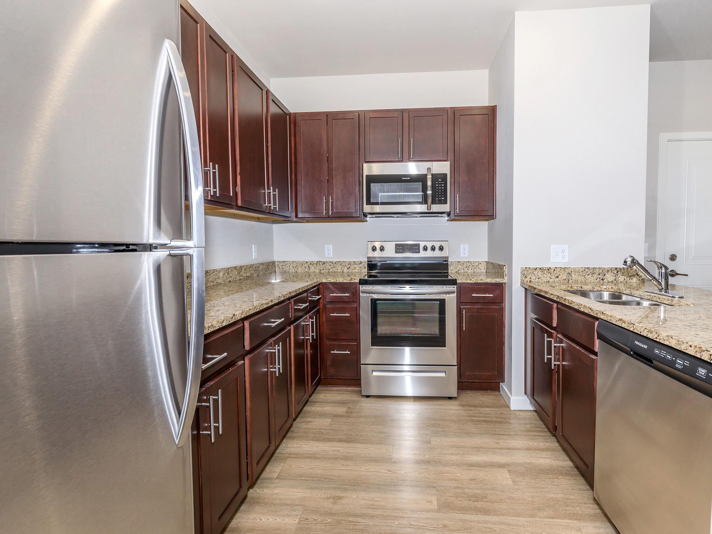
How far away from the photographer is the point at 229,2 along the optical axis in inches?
98.4

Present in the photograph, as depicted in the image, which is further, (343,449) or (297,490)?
(343,449)

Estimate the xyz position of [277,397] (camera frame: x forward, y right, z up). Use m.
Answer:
(2.15, -0.44, -0.73)

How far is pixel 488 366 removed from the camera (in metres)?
3.02

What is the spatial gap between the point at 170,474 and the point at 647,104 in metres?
3.69

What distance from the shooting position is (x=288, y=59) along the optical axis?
10.9 feet

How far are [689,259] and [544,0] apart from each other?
2492 millimetres

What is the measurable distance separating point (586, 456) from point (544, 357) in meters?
0.66

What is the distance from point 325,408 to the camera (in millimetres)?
2819

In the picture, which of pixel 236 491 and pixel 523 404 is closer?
pixel 236 491

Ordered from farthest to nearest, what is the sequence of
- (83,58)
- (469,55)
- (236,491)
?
1. (469,55)
2. (236,491)
3. (83,58)

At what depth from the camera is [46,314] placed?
573 millimetres

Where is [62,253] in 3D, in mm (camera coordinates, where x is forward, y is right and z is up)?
(621, -467, 21)

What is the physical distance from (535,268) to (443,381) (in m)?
1.10

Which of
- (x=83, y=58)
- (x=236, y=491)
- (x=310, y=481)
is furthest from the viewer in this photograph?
(x=310, y=481)

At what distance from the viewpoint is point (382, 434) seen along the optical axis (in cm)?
241

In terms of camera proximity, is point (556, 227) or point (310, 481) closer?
point (310, 481)

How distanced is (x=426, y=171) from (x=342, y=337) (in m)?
1.56

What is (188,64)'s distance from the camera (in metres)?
1.67

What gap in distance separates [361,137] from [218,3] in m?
1.37

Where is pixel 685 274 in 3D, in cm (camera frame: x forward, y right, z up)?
(280, 249, -6)

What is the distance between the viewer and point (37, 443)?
22.2 inches

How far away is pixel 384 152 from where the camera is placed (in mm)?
3291
